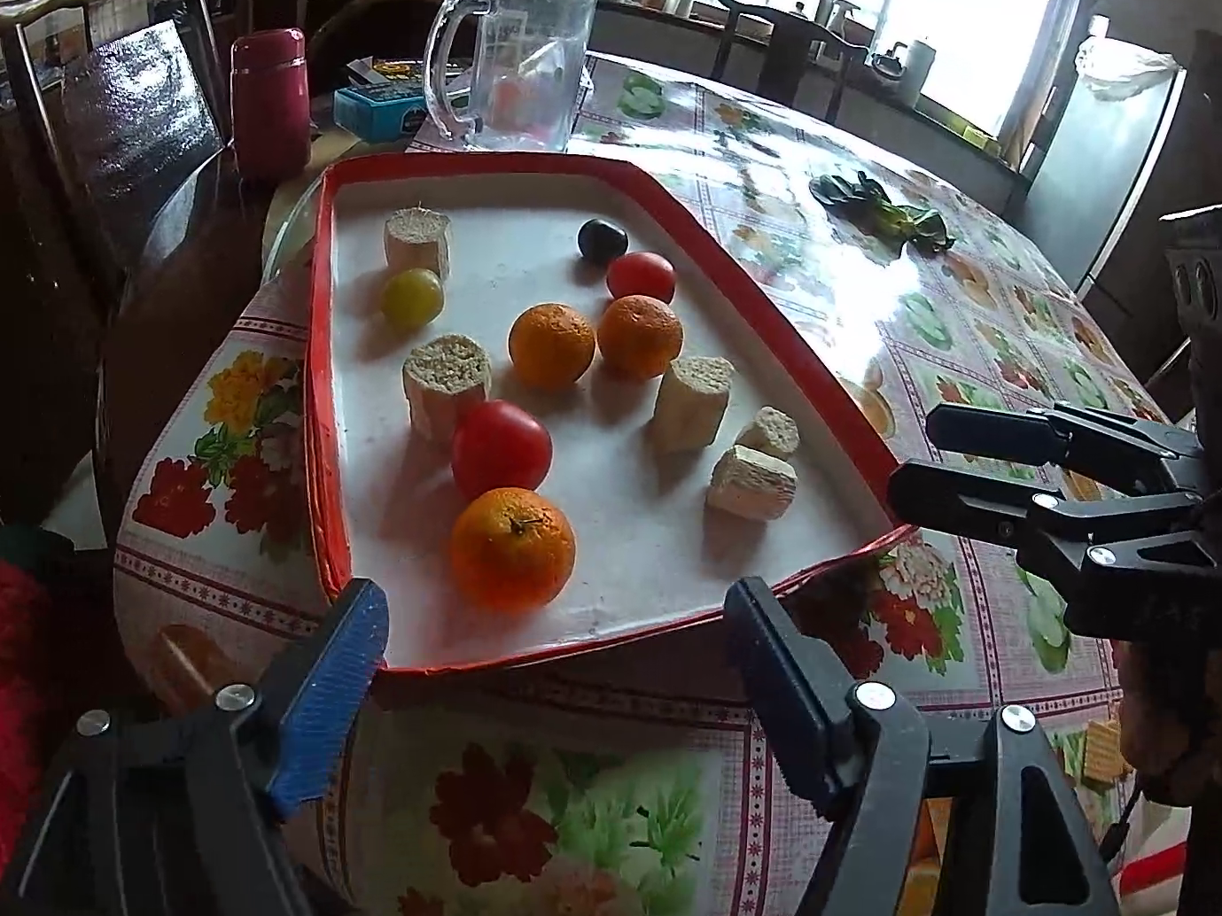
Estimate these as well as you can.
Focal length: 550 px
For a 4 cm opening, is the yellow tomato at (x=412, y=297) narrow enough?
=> Yes.
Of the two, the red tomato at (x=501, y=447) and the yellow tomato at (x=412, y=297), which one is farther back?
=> Probably the yellow tomato.
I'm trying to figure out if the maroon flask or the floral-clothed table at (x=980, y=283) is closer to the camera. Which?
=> Pretty sure it's the maroon flask.
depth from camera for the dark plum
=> Its depth is about 28.0 cm.
